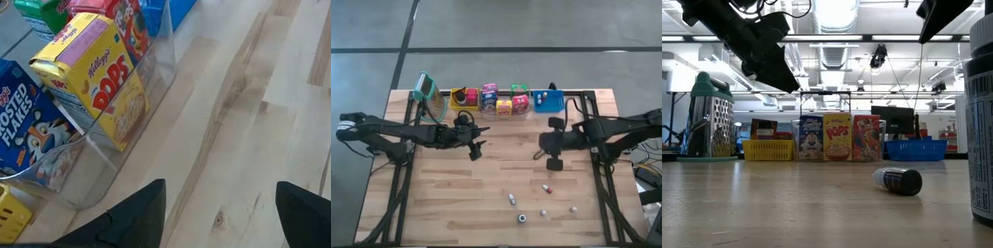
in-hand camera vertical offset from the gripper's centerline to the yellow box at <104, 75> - 1.4 inches up
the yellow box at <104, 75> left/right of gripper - left
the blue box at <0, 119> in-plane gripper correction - 6.8 inches to the left / 0.2 inches up
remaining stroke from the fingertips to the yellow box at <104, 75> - 5.8 inches
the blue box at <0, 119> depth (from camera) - 8.2 inches
